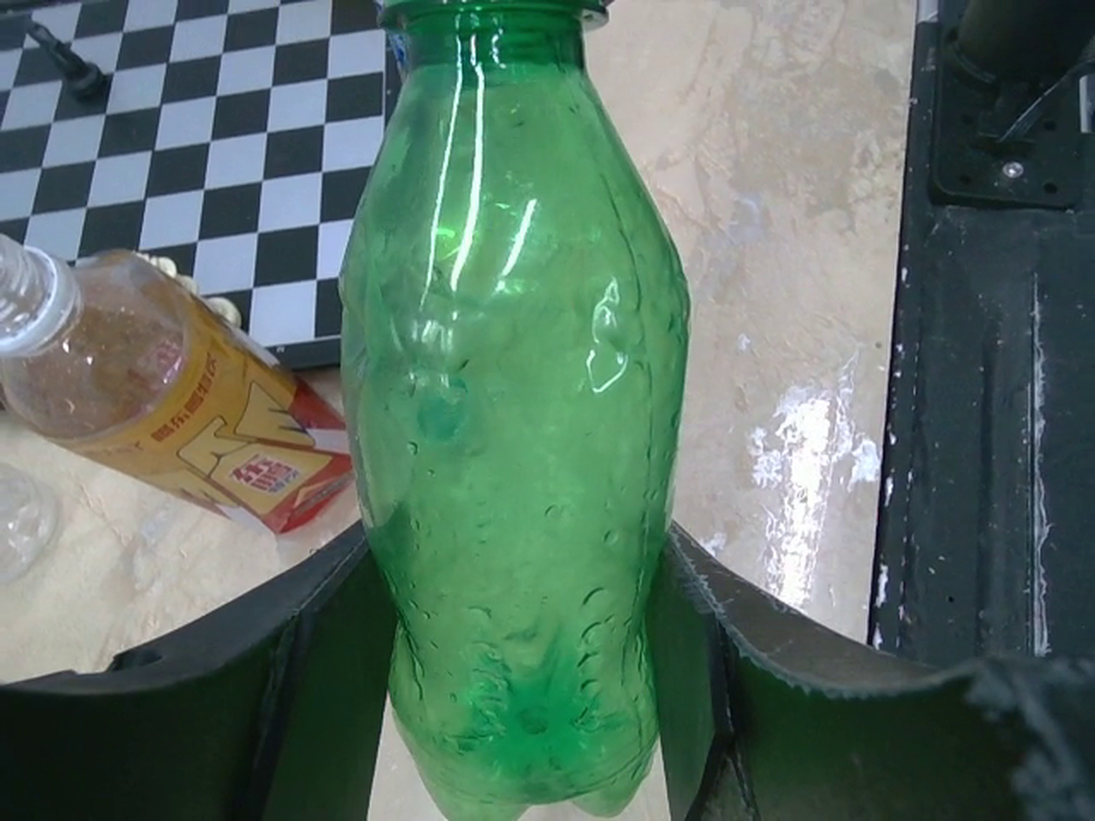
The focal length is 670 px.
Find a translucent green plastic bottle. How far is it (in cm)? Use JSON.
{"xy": [515, 291], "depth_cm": 8.4}
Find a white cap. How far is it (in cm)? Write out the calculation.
Position in the image: (40, 295)
Endpoints: (39, 250), (39, 348)
Size in pixels = 348 − 250 = 98 px
Real size ≈ 2.7 cm
Distance from the camera = focal length × real size ÷ size in pixels = 670 × 2.7 ÷ 98 = 18.5 cm
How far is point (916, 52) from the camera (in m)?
0.39
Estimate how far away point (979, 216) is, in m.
0.34
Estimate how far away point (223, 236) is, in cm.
36.7
